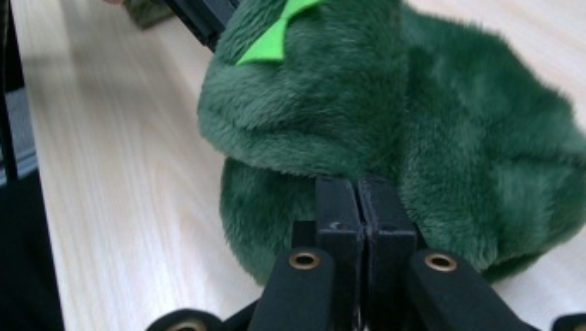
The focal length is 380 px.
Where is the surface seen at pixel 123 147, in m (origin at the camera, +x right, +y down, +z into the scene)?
(-0.106, -0.011, 0.241)

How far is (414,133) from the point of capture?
12.9 cm

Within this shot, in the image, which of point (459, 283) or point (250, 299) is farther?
point (250, 299)

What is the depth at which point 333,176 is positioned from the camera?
3.78 inches

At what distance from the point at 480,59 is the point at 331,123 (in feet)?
0.224

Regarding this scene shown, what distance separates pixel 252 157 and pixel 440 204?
53mm

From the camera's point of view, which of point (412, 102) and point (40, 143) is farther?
point (40, 143)

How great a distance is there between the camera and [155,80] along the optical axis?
274mm

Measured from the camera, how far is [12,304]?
0.926 ft

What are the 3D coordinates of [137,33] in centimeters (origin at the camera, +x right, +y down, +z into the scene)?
(-12.7, -10.8, 31.4)

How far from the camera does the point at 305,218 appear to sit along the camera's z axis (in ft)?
0.336

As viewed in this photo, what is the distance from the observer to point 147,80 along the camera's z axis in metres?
0.276

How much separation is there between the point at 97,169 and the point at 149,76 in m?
0.081

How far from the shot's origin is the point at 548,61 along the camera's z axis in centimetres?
21.2

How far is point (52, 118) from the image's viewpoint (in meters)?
0.274

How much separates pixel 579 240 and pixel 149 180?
0.219 meters

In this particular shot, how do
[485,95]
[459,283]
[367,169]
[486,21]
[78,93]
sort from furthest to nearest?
[78,93] → [486,21] → [485,95] → [367,169] → [459,283]

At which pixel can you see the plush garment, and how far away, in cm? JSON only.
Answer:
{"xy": [395, 111], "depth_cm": 9.7}
